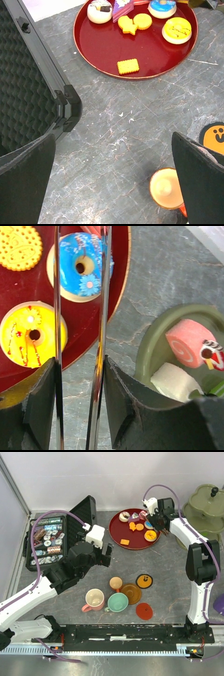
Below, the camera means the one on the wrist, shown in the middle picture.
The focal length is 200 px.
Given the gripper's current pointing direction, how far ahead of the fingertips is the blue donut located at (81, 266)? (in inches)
About 4 in, forward only.
